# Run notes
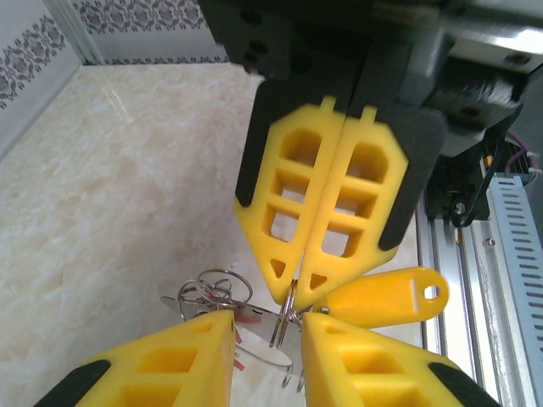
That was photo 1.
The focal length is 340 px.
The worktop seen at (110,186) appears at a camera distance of 53 centimetres.
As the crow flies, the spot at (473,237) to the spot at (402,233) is 36 centimetres.
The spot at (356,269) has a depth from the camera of 10 centimetres.
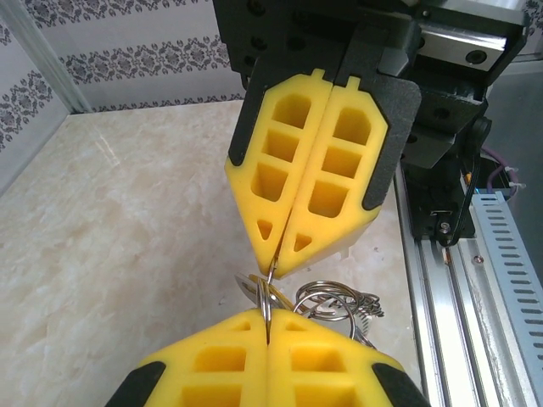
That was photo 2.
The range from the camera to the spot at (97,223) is 53 centimetres.
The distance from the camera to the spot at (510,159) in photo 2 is 46 centimetres.
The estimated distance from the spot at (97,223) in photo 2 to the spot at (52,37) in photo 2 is 48 centimetres.
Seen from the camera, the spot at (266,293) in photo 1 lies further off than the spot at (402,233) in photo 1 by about 29 centimetres.
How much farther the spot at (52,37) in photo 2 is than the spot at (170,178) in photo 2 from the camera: 15 centimetres.
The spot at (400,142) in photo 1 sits 9 centimetres from the camera.
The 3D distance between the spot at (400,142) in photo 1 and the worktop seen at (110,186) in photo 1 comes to 52 centimetres.
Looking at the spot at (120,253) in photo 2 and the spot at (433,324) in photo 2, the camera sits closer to the spot at (433,324) in photo 2.
